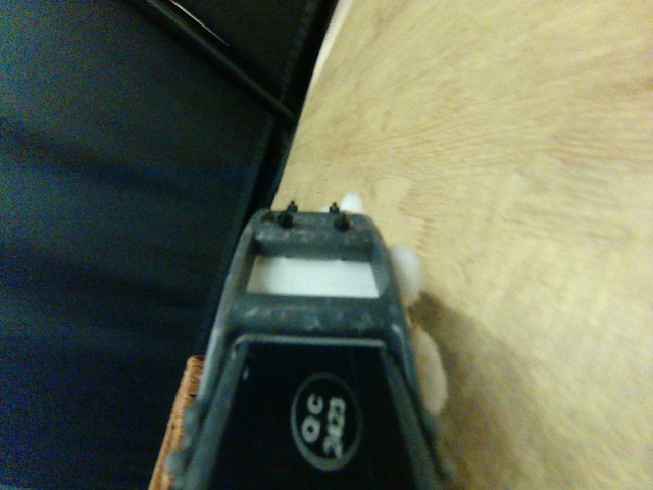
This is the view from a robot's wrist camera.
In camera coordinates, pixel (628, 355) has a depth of 6.2 cm.
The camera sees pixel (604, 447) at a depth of 5.9 cm.
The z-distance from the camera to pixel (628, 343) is 6.3 cm.
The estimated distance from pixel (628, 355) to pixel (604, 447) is 2.1 cm.
